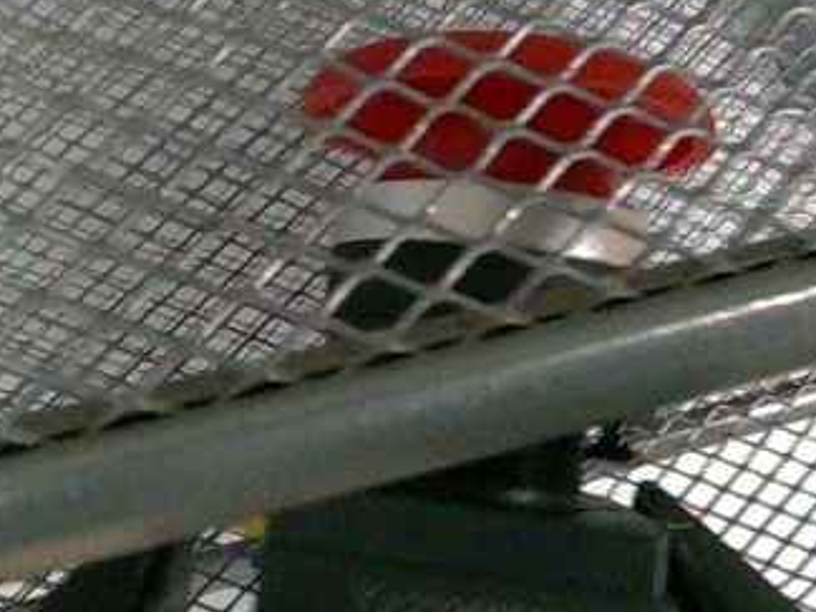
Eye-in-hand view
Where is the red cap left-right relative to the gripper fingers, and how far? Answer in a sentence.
The lateral move that lines the hand up with the red cap is 0.6 in to the right.
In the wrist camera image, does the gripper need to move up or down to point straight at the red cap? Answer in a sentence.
In image space, the end effector points at the red cap after moving up.
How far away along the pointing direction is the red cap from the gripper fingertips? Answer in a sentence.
The axial distance from the jaws to the red cap is 0.6 in.
